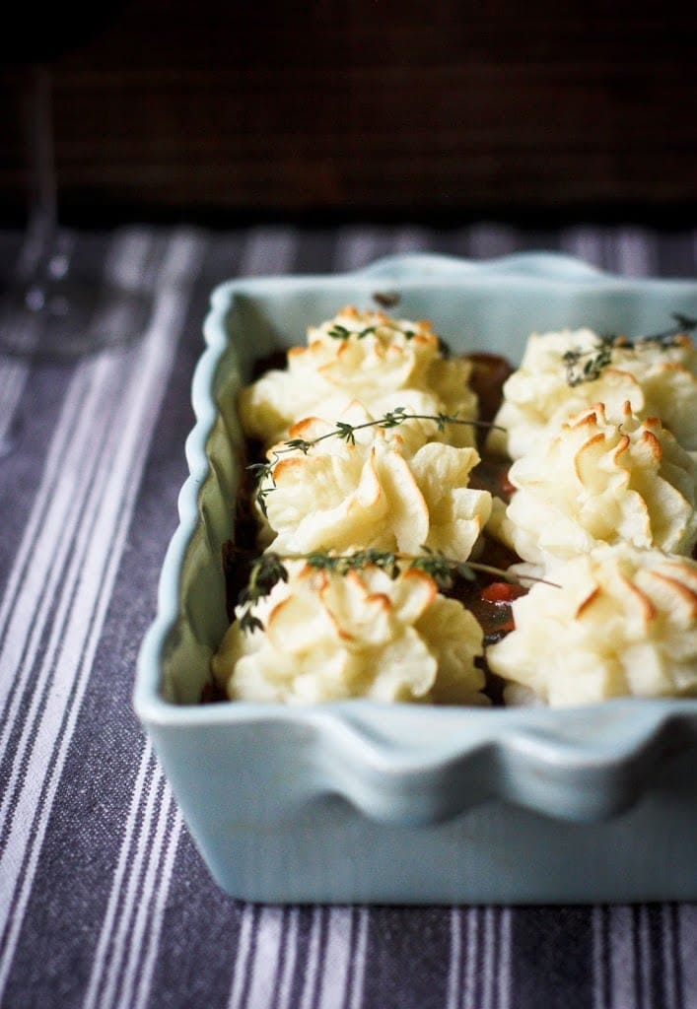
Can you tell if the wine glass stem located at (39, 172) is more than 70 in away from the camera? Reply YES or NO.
NO
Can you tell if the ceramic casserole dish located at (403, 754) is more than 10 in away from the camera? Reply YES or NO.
YES
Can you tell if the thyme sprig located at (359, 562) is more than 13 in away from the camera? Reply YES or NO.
YES
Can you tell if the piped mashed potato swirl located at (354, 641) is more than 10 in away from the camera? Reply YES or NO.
YES
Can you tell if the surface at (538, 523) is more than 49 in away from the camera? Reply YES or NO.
NO
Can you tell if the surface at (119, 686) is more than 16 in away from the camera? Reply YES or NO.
YES
